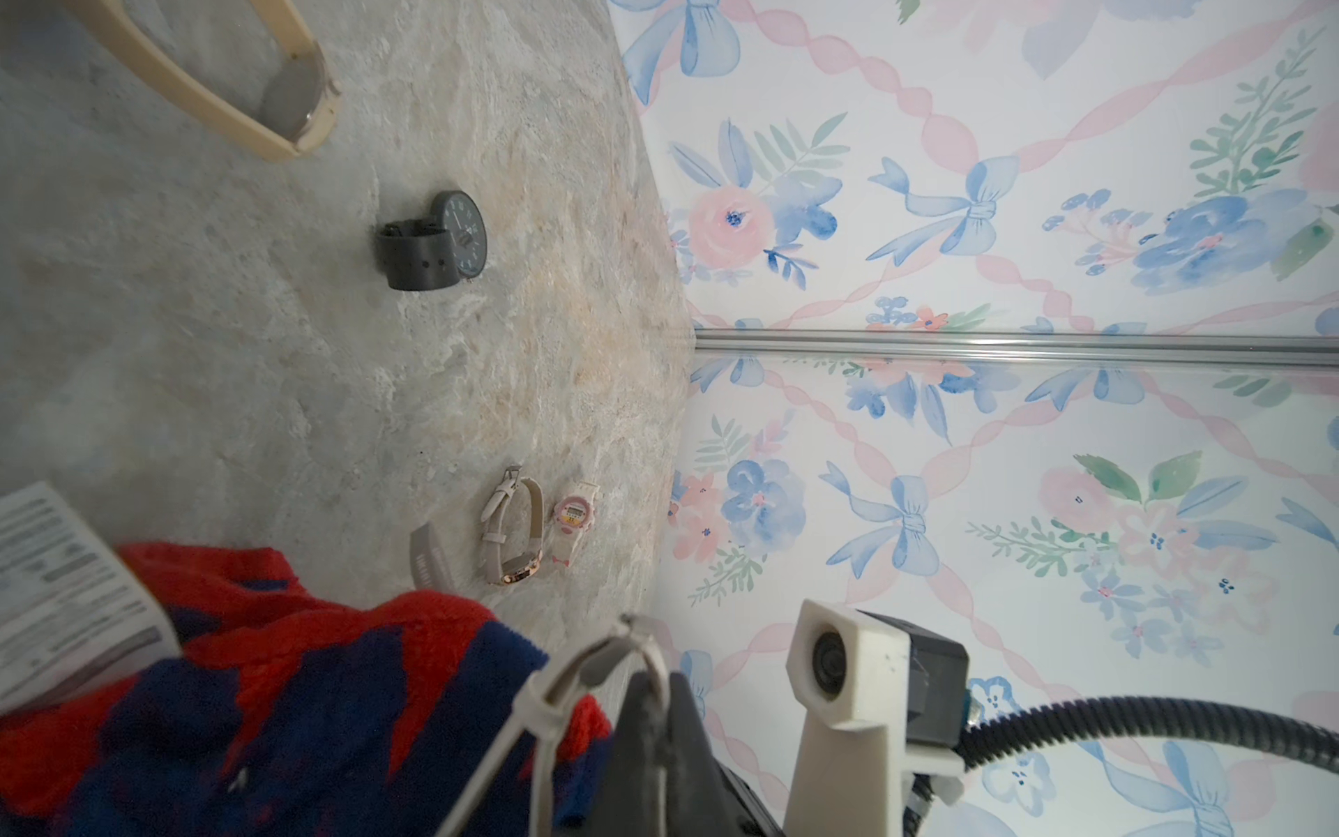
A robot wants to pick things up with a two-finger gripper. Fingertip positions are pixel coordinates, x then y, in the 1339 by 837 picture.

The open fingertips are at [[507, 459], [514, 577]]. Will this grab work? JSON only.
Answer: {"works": true}

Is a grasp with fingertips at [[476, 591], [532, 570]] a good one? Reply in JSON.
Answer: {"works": false, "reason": "slips"}

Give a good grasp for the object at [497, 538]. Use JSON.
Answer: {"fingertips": [[494, 593], [522, 464]]}

